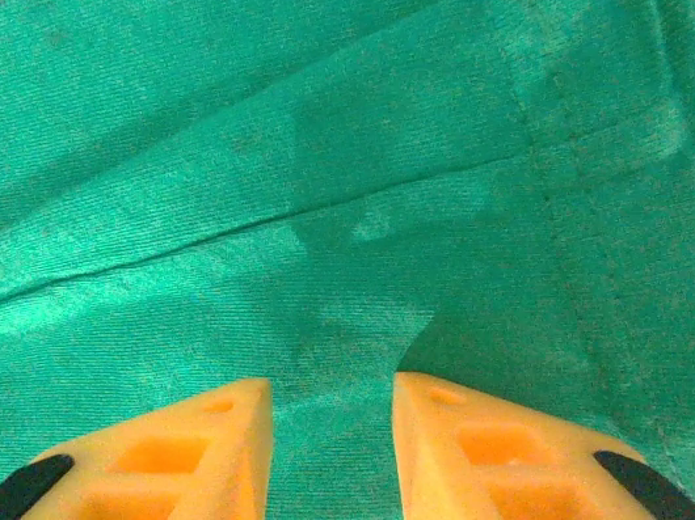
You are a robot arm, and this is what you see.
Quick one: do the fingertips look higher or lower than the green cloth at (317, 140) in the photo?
lower

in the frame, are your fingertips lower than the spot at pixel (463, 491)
no

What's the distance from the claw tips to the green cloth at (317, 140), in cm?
roughly 4.7 cm

